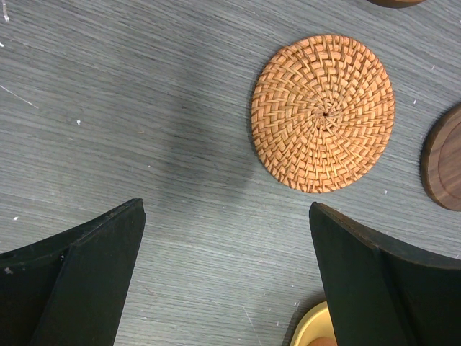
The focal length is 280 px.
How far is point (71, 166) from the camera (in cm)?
17.5
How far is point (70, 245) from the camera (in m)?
0.08
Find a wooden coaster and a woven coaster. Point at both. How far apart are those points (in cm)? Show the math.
Wooden coaster: at (441, 163), depth ≈ 21.7 cm
Woven coaster: at (322, 104), depth ≈ 19.0 cm
Offset in the image plane ≈ 10.9 cm
Depth offset = 21.7 − 19.0 = 2.7 cm
Total distance = √(offset in the image plane² + depth offset²) = √(10.9² + 2.7²) = 11.2 cm
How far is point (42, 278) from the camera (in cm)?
6.8
